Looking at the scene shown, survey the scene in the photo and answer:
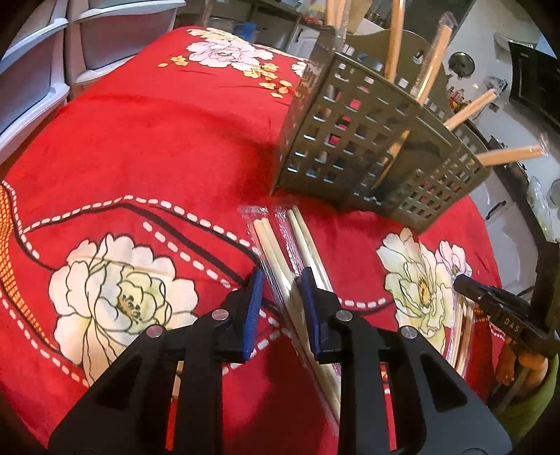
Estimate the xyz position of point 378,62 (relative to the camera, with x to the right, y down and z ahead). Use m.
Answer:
(0.082, -0.133, 0.127)

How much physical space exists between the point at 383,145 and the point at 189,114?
166 mm

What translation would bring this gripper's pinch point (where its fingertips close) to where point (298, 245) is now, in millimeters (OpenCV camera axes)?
(12, -20, 7)

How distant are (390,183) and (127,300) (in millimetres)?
191

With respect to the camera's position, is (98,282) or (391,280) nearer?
(98,282)

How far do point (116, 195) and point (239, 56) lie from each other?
13.38 inches

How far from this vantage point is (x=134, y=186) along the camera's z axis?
0.116m

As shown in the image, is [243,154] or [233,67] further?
[233,67]

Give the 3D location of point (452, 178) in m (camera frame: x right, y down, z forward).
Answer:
(0.147, -0.038, 0.137)

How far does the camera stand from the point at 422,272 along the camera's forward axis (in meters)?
0.169

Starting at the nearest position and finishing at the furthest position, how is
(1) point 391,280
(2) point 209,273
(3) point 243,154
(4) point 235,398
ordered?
(4) point 235,398 → (2) point 209,273 → (1) point 391,280 → (3) point 243,154

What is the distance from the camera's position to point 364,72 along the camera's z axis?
86mm

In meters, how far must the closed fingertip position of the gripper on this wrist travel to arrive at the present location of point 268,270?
0.012

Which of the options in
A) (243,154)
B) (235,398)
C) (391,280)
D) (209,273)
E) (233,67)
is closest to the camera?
(235,398)

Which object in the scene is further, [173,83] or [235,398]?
[173,83]

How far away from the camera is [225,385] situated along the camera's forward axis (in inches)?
3.15

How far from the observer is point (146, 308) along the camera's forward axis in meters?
0.086

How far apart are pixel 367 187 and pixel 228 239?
0.110m

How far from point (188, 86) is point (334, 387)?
1.027ft

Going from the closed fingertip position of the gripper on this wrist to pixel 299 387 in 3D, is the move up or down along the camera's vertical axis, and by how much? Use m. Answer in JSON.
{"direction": "down", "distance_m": 0.052}

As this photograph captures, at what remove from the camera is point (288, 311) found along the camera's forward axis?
11.3 cm

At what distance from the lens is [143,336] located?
0.061 meters

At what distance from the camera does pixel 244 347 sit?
66 millimetres

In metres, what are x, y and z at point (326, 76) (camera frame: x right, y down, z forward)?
(0.024, -0.076, 0.092)

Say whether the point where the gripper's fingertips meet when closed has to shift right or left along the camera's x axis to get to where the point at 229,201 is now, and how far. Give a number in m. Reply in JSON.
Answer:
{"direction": "left", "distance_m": 0.032}

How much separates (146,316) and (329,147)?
142 mm

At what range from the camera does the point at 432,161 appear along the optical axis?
0.416 ft
